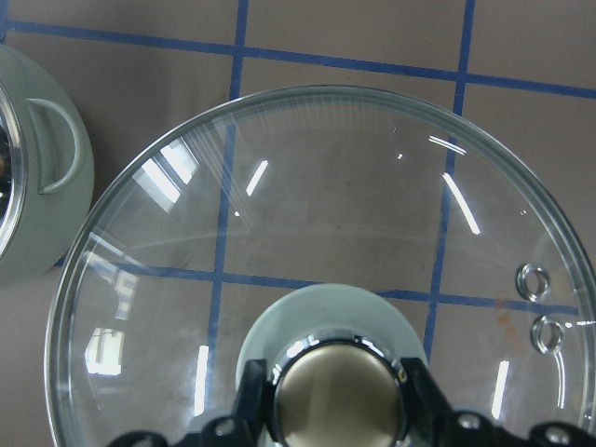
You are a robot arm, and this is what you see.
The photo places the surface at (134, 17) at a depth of 43.7 centimeters.
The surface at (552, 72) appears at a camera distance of 45.6 centimeters.
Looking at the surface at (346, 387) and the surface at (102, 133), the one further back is the surface at (102, 133).
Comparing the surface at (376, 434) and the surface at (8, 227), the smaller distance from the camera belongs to the surface at (376, 434).
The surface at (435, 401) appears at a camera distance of 12.3 centimeters.
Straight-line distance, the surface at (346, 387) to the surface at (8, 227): 30.3 centimeters.
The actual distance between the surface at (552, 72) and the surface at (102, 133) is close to 47.8 centimeters.
